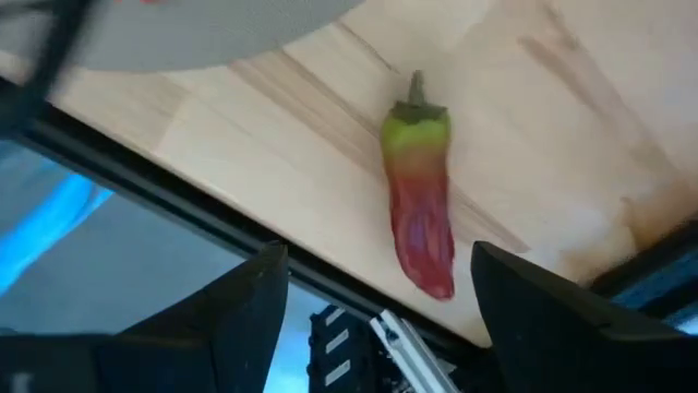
**The red-and-green pepper is on the left or the right of the end effector?
[A] left [B] right**
[B] right

**Determine the axial distance between the fingertips and the red-and-green pepper.
[A] 7 centimetres [B] 23 centimetres [C] 41 centimetres [D] 13 centimetres**
[A] 7 centimetres

